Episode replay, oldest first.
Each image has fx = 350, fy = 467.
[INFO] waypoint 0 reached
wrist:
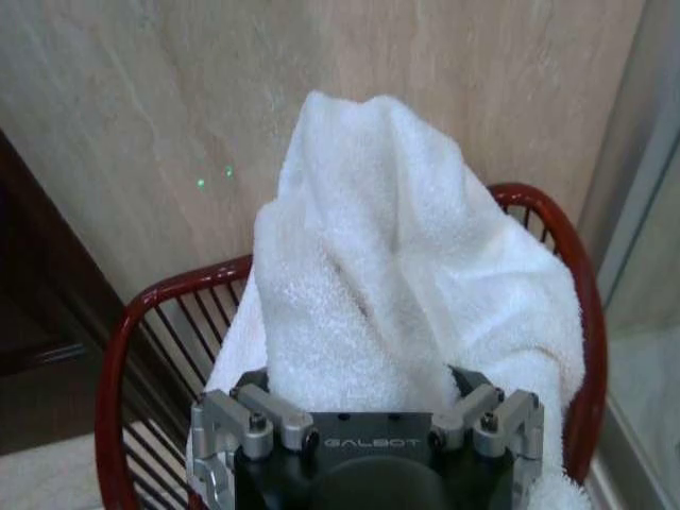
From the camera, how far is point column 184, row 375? Around 41.9 cm.
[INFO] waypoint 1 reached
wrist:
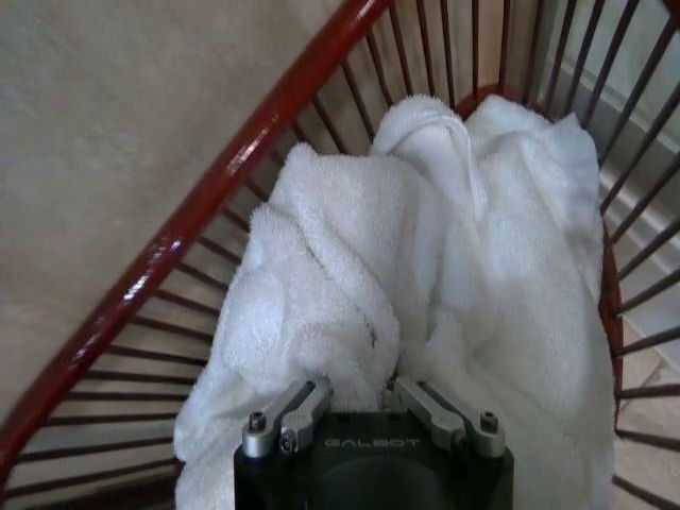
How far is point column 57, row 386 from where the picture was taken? Around 20.4 cm.
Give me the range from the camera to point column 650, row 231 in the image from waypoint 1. Around 31.3 cm.
